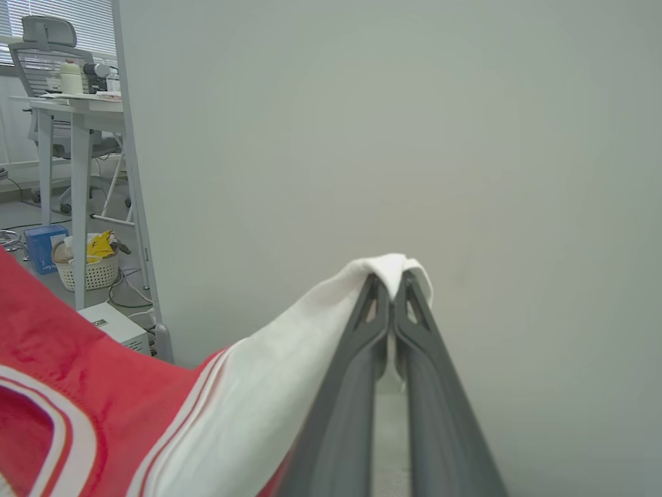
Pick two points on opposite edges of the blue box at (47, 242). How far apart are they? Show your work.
Actual size ~ 21.5 cm
Opposite edges: (44, 226), (54, 271)
Size in the image = sqrt((54 - 44)**2 + (271 - 226)**2) = 46 px
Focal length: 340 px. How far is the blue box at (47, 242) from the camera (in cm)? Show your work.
Depth = focal length * actual size / size in the image = 340 * 21.5 / 46 = 158.9 cm
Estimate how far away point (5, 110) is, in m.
2.356
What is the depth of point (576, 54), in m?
0.390
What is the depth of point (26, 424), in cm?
17.3
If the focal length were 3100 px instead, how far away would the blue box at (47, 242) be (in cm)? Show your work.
Depth = focal length * actual size / size in the image = 3100 * 21.5 / 46 = 1448.9 cm
